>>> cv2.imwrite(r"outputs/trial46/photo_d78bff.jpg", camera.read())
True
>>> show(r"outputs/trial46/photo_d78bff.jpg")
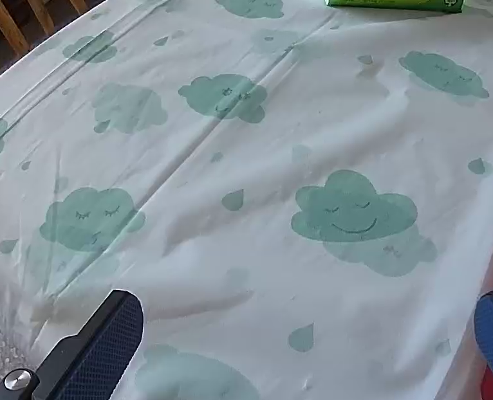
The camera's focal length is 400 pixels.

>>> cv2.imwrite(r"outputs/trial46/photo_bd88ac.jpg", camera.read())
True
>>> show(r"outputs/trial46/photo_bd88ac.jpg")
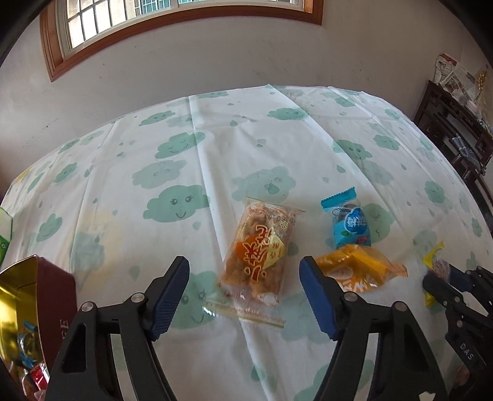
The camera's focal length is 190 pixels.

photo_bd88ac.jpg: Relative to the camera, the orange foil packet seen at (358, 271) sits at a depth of 10.6 cm.
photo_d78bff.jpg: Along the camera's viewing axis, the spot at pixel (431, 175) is 21.5 cm out.
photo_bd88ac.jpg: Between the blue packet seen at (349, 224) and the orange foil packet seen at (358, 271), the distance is 4.3 cm.
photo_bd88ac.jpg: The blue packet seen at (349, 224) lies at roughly 13.6 cm from the camera.
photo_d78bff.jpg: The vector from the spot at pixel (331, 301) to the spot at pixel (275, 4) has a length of 27.2 cm.
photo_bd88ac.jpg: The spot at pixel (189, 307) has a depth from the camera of 12.2 cm.
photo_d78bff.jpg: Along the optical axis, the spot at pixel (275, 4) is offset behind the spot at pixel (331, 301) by 14.9 cm.
